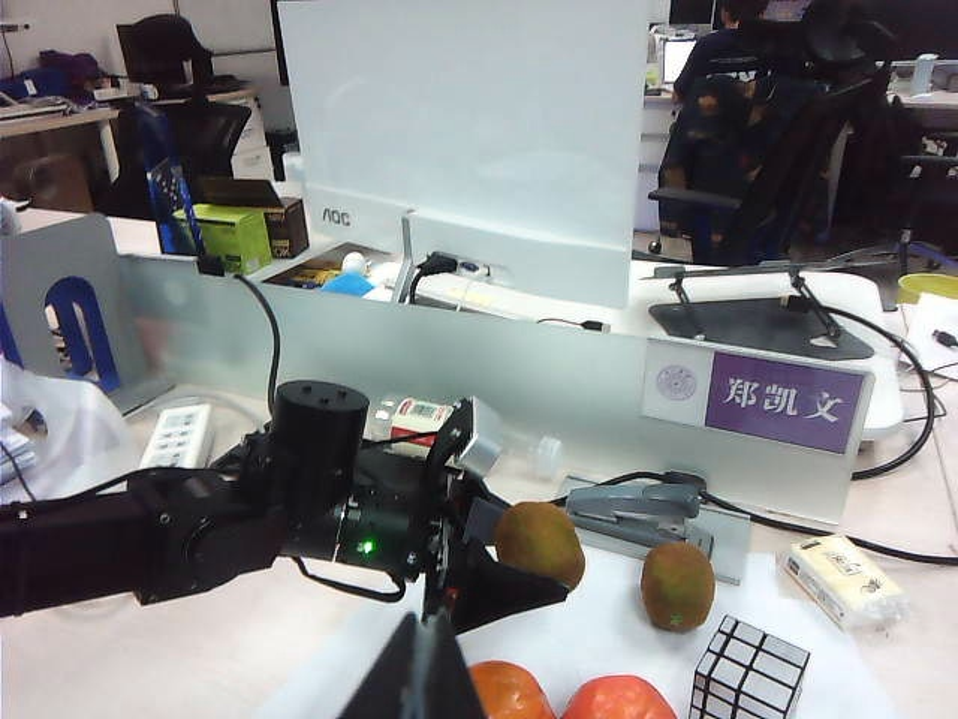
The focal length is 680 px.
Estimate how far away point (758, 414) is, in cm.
61.9
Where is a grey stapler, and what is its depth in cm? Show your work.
Pixel: (647, 516)
Endpoints: (568, 501), (689, 519)
Apparent span = √((689 − 568)² + (519 − 501)²) = 122 px
Real span ≈ 11.0 cm
Distance from the camera = focal length × real span ÷ apparent span = 680 × 11.0 ÷ 122 = 61.3 cm
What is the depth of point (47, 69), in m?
3.48
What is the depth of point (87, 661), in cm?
52.9
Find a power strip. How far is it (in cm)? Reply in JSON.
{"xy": [181, 441], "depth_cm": 73.2}
